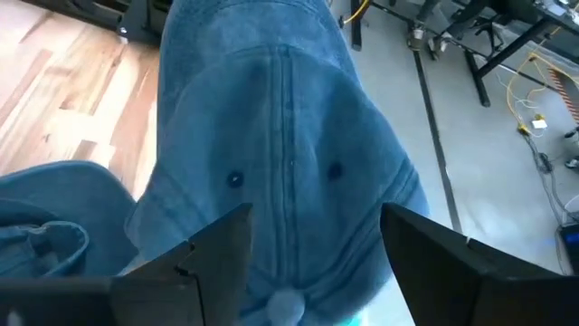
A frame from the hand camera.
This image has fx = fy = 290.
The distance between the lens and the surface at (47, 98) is 0.417 m.
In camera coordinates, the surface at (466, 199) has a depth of 1.997 m.
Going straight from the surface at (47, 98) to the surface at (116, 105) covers 0.086 m.
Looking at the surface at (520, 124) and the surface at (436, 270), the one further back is the surface at (520, 124).
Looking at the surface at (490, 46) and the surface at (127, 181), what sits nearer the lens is the surface at (127, 181).
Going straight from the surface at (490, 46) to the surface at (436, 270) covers 4.053 m.
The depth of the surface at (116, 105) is 0.451 m.
